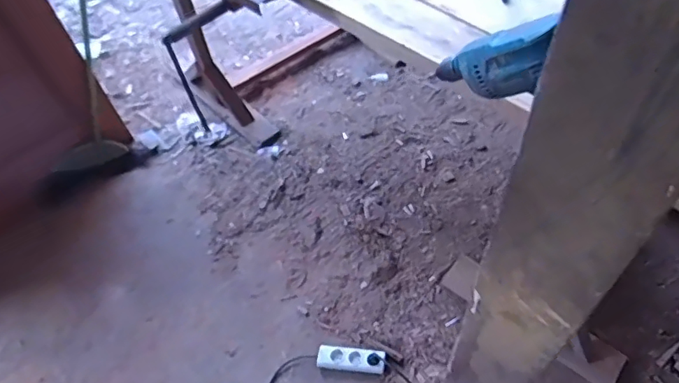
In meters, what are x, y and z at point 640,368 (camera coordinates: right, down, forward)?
(0.835, 0.491, 1.368)

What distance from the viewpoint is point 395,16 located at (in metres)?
0.998

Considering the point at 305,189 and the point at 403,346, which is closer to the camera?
the point at 403,346

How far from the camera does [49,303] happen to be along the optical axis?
1734mm

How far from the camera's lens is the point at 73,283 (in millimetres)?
1760

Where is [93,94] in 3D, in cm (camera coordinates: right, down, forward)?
(-78.3, -31.2, 186.6)

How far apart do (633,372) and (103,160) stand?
1784 millimetres

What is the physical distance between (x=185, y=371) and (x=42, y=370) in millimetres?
403

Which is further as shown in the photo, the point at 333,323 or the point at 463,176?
the point at 463,176

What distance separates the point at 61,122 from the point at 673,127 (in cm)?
186.5

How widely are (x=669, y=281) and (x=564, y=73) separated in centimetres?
146.9

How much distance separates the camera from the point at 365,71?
215.9cm

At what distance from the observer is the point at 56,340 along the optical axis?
1.661 m

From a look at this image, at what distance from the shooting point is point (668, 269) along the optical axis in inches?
57.82

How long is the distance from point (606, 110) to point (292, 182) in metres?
1.579

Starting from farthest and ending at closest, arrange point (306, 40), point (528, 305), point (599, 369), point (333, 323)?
point (306, 40)
point (333, 323)
point (599, 369)
point (528, 305)

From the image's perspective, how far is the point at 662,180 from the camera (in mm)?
330

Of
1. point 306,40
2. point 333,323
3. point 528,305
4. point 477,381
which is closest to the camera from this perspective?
point 528,305

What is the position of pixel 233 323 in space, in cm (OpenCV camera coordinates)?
(-30.5, 39.5, 164.1)

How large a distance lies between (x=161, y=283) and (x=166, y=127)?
0.647 metres

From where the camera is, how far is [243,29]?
2364 millimetres

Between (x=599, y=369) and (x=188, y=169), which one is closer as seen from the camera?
(x=599, y=369)

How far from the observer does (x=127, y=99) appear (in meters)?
2.197
